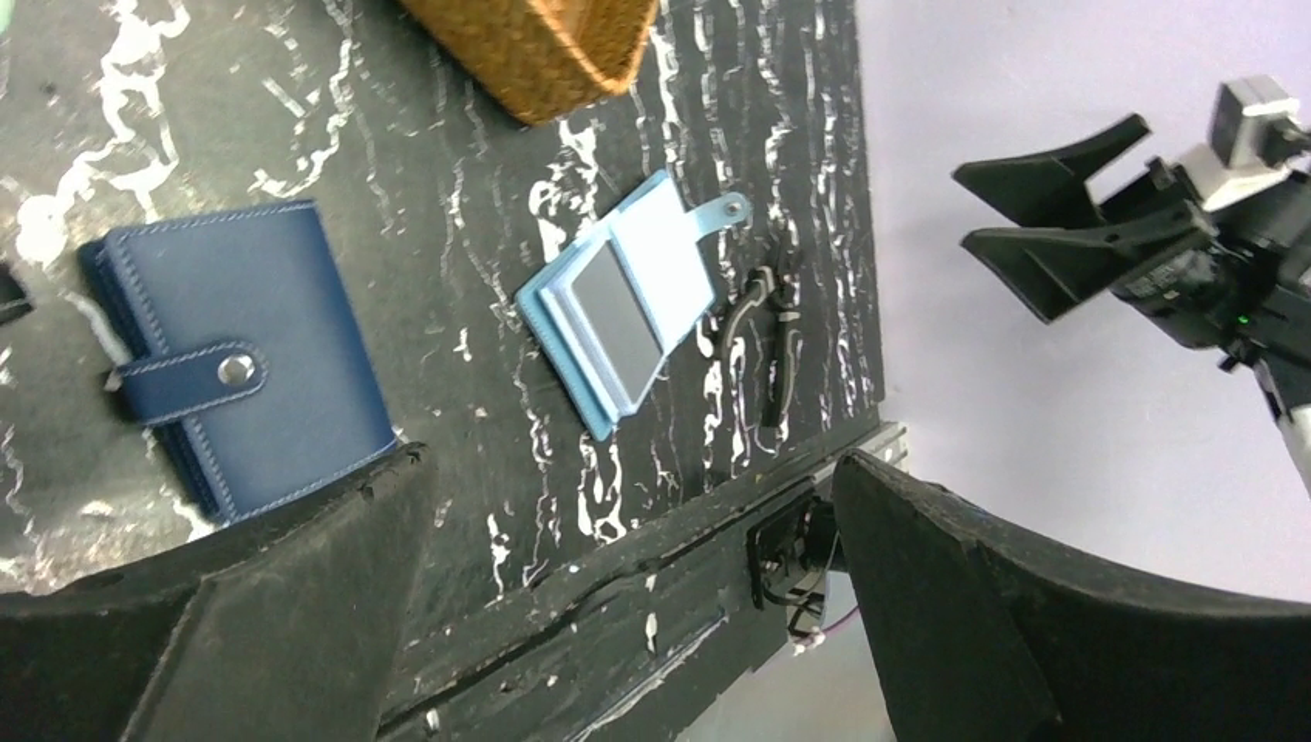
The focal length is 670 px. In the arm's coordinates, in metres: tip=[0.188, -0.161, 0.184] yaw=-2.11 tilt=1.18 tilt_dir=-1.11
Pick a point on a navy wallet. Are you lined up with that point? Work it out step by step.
Navy wallet: pixel (232, 379)
Going straight down, the gripper lands at: (300, 430)
Error right in the picture ≈ -0.025 m
Error up in the picture ≈ 0.018 m
Picture right, in the arm's axes = (cos(yaw), sin(yaw)) = (cos(-2.11), sin(-2.11)) = (-0.513, -0.858)
Picture up, in the arm's axes = (-sin(yaw), cos(yaw)) = (0.858, -0.513)
Move = error right × picture right + error up × picture up = -0.025 × (-0.513, -0.858) + 0.018 × (0.858, -0.513) = (0.028, 0.012) m
Target = tip + move = (0.188, -0.161) + (0.028, 0.012) = (0.216, -0.149) m
Length of the move = √(0.028² + 0.012²) = 0.030 m
Lined up (within 0.02 m)? 0.030 ≥ 0.02, so no
